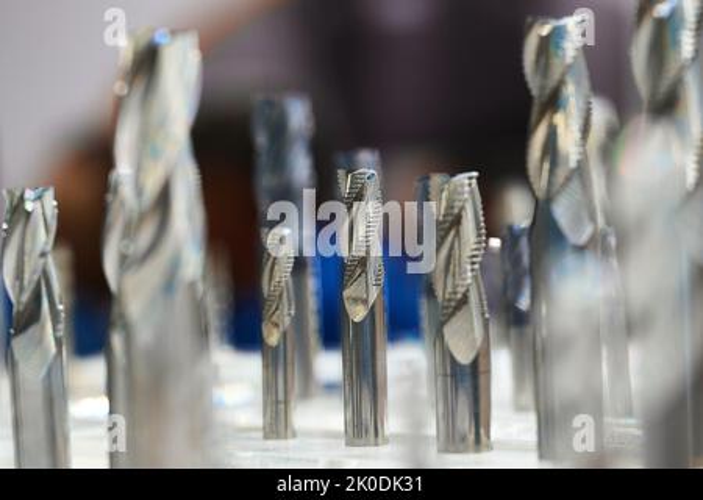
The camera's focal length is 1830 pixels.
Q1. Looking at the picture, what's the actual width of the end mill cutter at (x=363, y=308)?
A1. roughly 10 mm

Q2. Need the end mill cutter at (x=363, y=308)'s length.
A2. Around 70 mm long.

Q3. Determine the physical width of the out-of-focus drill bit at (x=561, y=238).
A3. About 13 mm, judging by the image.

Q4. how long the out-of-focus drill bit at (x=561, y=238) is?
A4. It measures roughly 97 mm.

